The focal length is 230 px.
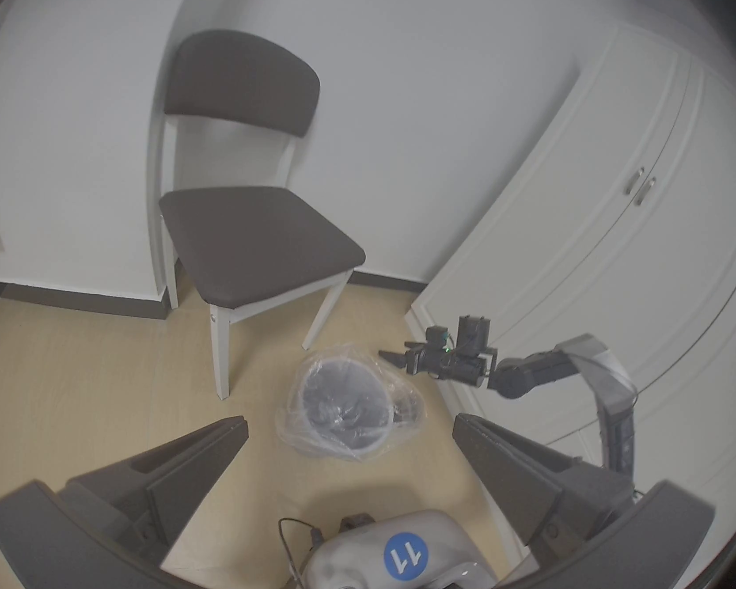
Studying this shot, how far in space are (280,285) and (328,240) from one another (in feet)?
0.66

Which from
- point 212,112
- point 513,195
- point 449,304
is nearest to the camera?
point 212,112

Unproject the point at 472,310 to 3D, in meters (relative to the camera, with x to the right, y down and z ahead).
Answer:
(0.416, 0.060, 0.872)

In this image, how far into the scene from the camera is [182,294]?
0.67 m

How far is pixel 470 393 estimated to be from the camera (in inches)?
32.22

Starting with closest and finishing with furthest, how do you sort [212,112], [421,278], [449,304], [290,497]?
[212,112] < [290,497] < [449,304] < [421,278]

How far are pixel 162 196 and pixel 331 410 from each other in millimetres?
751

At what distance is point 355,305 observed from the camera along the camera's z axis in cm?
109.4

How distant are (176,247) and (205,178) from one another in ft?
1.45

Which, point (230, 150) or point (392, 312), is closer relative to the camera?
point (230, 150)

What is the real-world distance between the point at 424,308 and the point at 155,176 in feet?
3.60

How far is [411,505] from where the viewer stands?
546 mm

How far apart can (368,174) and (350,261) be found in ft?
1.56

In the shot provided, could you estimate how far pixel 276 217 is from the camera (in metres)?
0.47

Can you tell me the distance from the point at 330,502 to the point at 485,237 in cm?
103.1

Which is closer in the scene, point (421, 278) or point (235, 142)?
point (235, 142)

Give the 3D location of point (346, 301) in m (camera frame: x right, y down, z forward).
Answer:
(-0.104, 0.031, 1.083)

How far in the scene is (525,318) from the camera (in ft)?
2.24

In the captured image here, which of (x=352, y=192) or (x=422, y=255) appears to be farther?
(x=422, y=255)

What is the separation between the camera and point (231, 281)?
295 mm

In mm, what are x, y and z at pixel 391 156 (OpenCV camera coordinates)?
(93, -506, 765)

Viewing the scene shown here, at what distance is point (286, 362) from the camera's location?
0.71 metres

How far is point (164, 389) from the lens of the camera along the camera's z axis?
447mm
